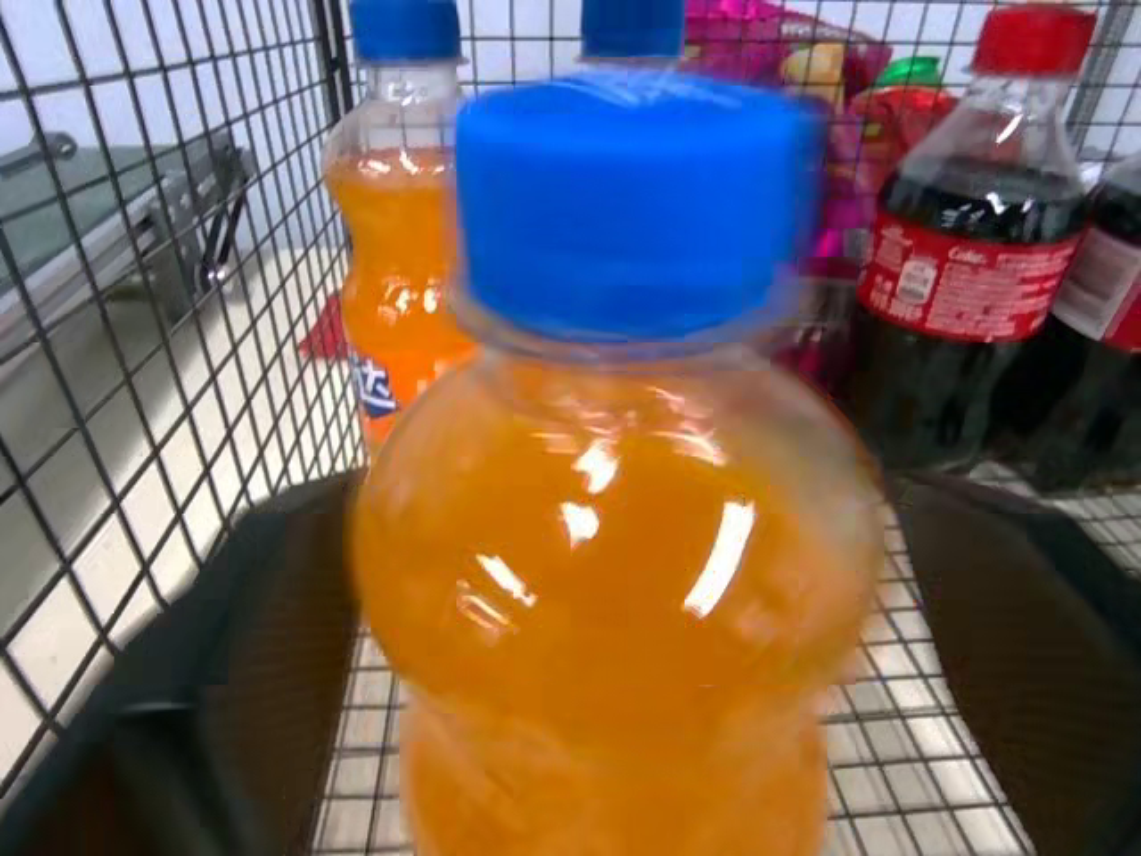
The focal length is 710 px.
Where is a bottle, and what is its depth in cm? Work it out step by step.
Pixel: (981, 214)
Opposite edges: (878, 212), (1069, 259)
Apparent size = √((1069 - 878)² + (259 - 212)²) = 197 px
True size ≈ 5.9 cm
Depth = focal length · true size / apparent size = 710 · 5.9 / 197 = 21.3 cm
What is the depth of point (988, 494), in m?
0.08
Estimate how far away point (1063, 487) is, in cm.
27.1
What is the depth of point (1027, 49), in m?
0.20
